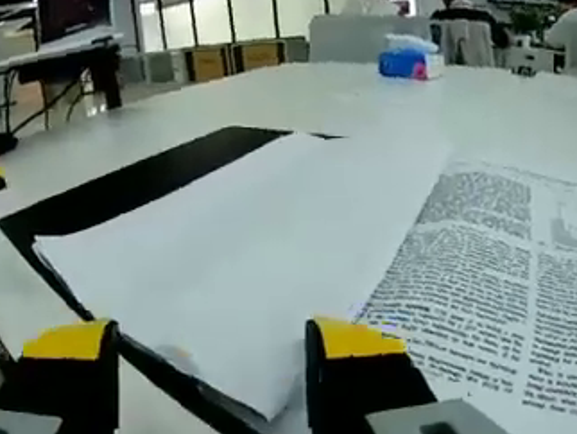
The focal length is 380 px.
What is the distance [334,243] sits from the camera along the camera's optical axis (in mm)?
207

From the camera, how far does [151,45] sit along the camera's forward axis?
543.7cm

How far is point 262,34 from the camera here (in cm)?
549.1

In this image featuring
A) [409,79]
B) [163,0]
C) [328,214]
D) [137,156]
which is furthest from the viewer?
[163,0]

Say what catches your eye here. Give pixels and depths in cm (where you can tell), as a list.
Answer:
- long white glossy counter (479, 104): 52.1 cm
- blue-and-pink tissue box (411, 58): 75.8 cm
- flat black rectangular mat (156, 173): 34.6 cm
- open bound document (533, 275)

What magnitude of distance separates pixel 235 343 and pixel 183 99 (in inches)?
27.08

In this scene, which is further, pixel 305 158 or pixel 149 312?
pixel 305 158

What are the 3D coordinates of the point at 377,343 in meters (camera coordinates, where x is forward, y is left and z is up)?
(0.095, -0.025, -0.034)

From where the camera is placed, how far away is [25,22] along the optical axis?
14.183 ft

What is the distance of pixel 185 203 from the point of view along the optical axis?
0.273 m

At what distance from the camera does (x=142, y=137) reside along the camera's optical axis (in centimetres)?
48.2

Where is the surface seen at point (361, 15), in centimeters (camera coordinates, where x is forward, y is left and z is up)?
(117.1, -28.3, 68.6)

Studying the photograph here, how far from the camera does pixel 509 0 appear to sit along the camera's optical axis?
3.603 meters

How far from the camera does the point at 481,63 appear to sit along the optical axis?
6.040 feet

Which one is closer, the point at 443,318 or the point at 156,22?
the point at 443,318

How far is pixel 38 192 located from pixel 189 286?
0.809ft

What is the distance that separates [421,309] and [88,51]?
0.612 meters

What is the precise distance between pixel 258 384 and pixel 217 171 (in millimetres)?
240
